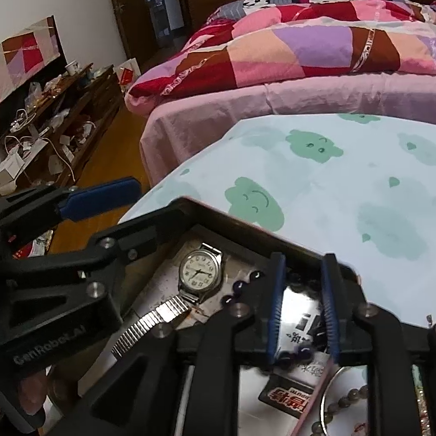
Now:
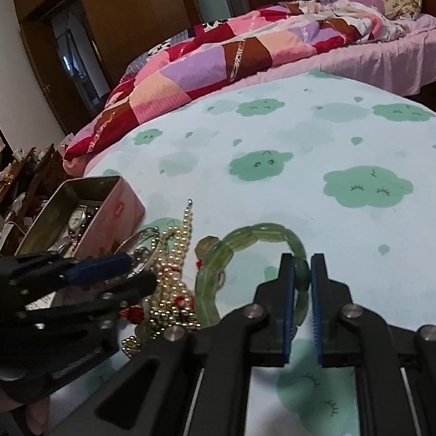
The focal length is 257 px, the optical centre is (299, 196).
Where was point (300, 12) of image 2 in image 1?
[422, 18]
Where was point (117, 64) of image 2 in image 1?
[200, 2]
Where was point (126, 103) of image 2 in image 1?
[223, 52]
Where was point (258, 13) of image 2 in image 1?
[384, 3]
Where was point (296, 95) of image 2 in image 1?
out of view
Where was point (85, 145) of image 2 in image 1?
[160, 86]
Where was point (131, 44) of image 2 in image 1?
out of view
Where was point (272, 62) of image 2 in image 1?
[399, 67]
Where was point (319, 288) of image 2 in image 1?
on the gripper
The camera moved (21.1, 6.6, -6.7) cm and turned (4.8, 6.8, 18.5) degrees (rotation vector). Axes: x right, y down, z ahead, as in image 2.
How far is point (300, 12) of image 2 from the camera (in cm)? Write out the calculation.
In image 1: (422, 18)
Lens distortion: too large to triangulate
Depth by eye ≈ 123.1 cm
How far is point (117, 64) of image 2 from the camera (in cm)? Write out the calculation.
In image 1: (200, 2)
Lens distortion: too large to triangulate
Depth by eye ≈ 223.0 cm
